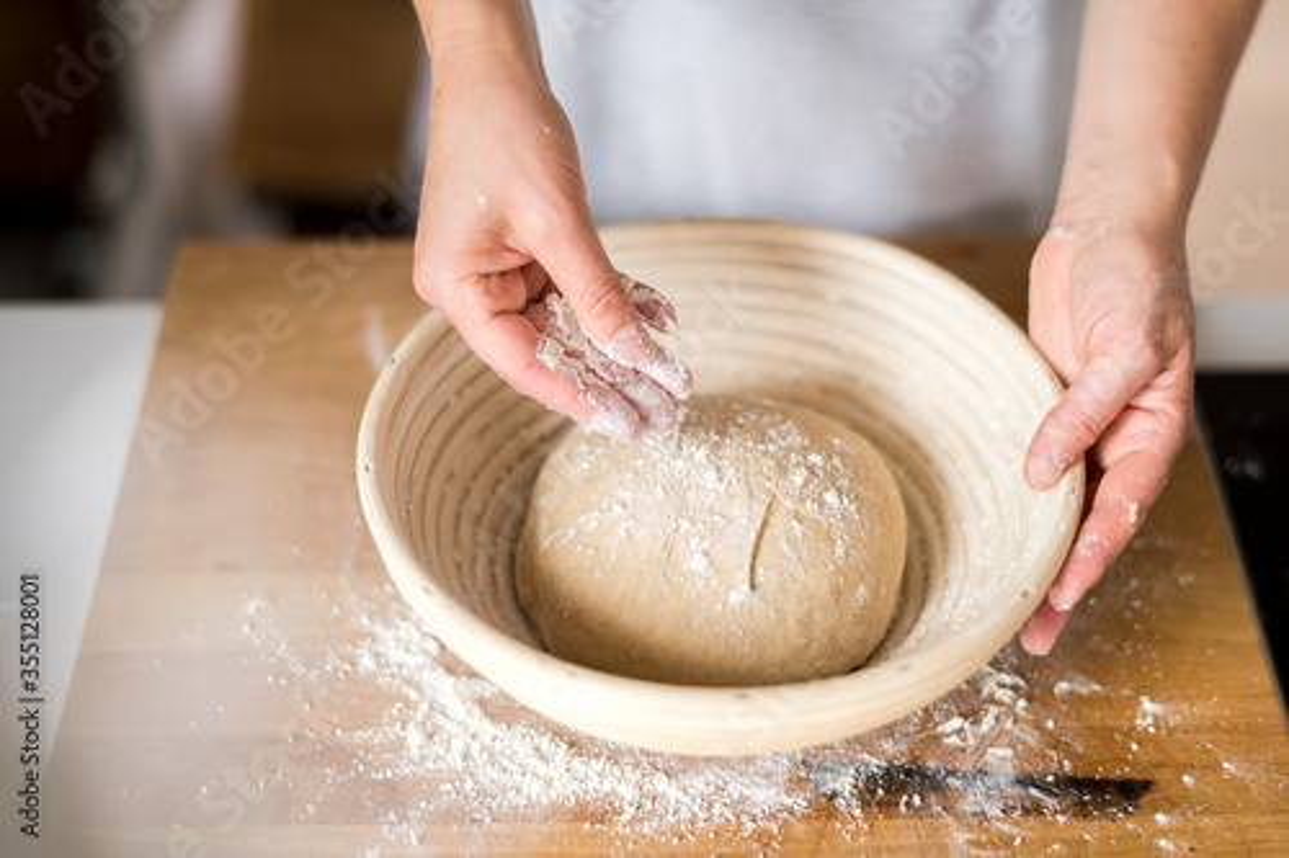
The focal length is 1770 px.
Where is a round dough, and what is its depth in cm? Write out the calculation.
Location: (717, 547)
Edge pixels: (516, 562), (903, 537)
Apparent size = √((903 - 516)² + (562 - 537)²) = 388 px
Actual size ≈ 13.0 cm
Depth = focal length · actual size / apparent size = 1770 · 13.0 / 388 = 59.3 cm
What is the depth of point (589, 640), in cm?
59.0
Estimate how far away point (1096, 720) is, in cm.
60.1
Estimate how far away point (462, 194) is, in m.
0.572
